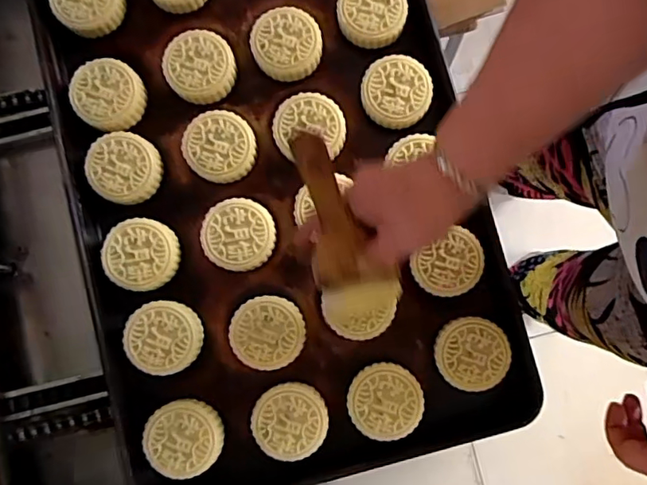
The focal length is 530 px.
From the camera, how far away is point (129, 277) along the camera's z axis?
1.735 ft

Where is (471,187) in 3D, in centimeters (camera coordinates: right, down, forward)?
(10.9, -4.1, 38.3)

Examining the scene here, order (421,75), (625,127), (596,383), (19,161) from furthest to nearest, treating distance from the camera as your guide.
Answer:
(596,383), (19,161), (421,75), (625,127)

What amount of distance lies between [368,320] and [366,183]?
159 mm

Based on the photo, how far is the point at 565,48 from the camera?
300mm

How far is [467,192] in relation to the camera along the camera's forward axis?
1.266ft

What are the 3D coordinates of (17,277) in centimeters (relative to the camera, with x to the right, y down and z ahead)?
(-32.8, 3.8, 59.4)

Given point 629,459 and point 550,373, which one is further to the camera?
point 550,373

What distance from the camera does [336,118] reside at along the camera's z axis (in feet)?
1.744

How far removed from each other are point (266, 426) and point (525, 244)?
86.9cm

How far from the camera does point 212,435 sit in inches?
20.16

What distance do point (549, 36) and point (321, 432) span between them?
0.384m

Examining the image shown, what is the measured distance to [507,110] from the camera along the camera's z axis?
32.5 cm

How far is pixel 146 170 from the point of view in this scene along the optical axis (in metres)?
0.545

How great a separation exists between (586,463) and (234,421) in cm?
99.0

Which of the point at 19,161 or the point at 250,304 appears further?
the point at 19,161

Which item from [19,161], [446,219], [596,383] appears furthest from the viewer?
[596,383]

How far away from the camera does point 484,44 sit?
121.4 cm

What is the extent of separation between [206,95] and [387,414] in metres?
0.366

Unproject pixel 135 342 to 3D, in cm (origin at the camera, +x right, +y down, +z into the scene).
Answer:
(-18.0, 9.6, 52.2)

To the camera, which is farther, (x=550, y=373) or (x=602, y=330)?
(x=550, y=373)

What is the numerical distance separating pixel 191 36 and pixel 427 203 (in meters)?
0.322

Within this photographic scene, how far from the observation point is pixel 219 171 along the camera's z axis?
0.538m
